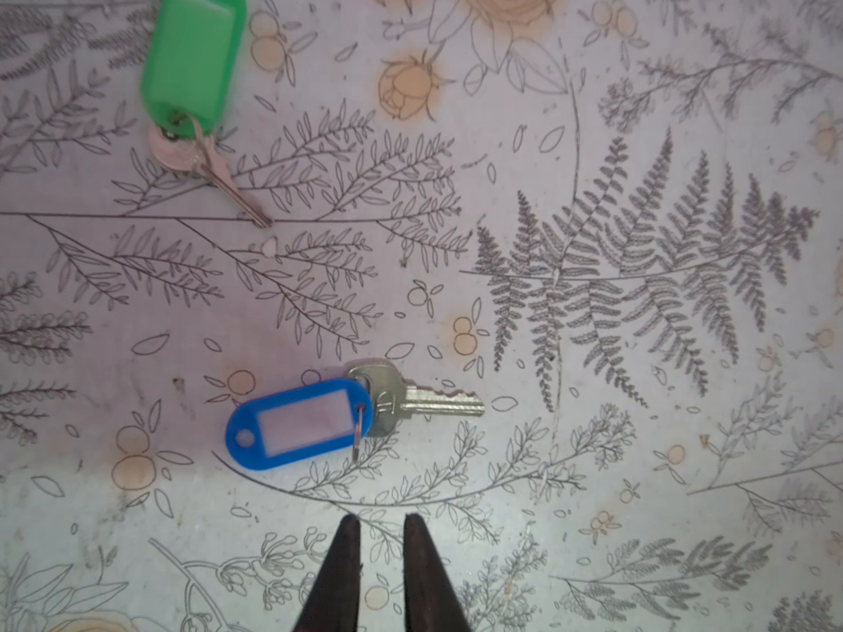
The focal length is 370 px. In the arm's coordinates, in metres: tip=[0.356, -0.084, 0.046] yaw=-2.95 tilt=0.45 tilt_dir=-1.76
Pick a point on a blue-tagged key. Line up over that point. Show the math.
Blue-tagged key: at (302, 423)
Where the gripper would land: (360, 471)
Error right in the picture: about -0.020 m
Error up in the picture: about 0.018 m
Picture right, in the arm's axes = (cos(yaw), sin(yaw)) = (cos(-2.95), sin(-2.95)) = (-0.982, -0.190)
Picture up, in the arm's axes = (-sin(yaw), cos(yaw)) = (0.190, -0.982)
Move = error right * picture right + error up * picture up = -0.020 * (-0.982, -0.190) + 0.018 * (0.190, -0.982) = (0.023, -0.014) m
Goal = tip + move = (0.356, -0.084) + (0.023, -0.014) = (0.379, -0.098) m
Length of the move = sqrt(0.023^2 + (-0.014)^2) = 0.027 m
Already lined up (within 0.02 m)? 0.027 >= 0.02, so no
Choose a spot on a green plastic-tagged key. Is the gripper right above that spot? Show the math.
Green plastic-tagged key: at (191, 55)
Where the gripper would land: (360, 471)
Error right in the picture: about -0.051 m
Error up in the picture: about 0.124 m
Picture right, in the arm's axes = (cos(yaw), sin(yaw)) = (cos(-2.95), sin(-2.95)) = (-0.982, -0.190)
Picture up, in the arm's axes = (-sin(yaw), cos(yaw)) = (0.190, -0.982)
Move = error right * picture right + error up * picture up = -0.051 * (-0.982, -0.190) + 0.124 * (0.190, -0.982) = (0.074, -0.112) m
Goal = tip + move = (0.356, -0.084) + (0.074, -0.112) = (0.430, -0.196) m
Length of the move = sqrt(0.074^2 + (-0.112)^2) = 0.134 m
Lined up (within 0.02 m)? 0.134 >= 0.02, so no
